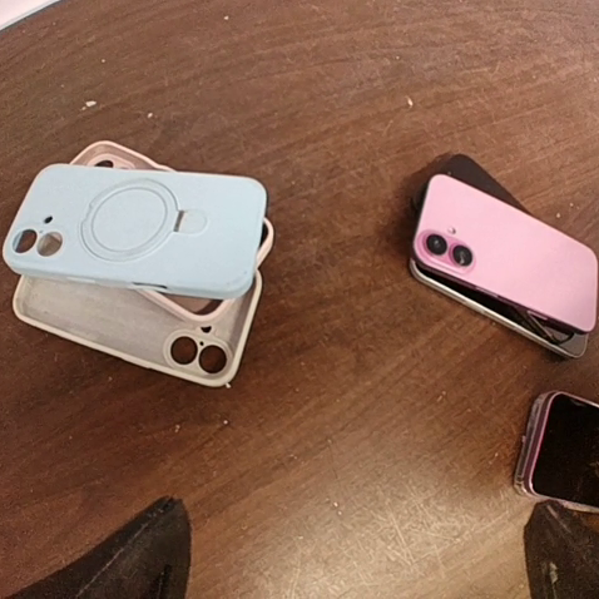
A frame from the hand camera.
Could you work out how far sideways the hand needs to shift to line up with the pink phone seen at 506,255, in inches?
right by 3.8in
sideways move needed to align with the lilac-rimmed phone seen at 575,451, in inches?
right by 5.8in
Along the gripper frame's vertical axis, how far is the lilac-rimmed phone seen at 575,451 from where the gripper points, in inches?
down by 4.1in
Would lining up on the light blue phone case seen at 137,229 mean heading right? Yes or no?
no
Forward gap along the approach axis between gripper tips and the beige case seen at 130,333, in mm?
around 133mm
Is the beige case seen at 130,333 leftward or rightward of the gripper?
left
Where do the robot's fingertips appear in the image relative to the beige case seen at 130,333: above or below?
below
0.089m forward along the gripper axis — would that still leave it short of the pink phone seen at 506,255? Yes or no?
yes
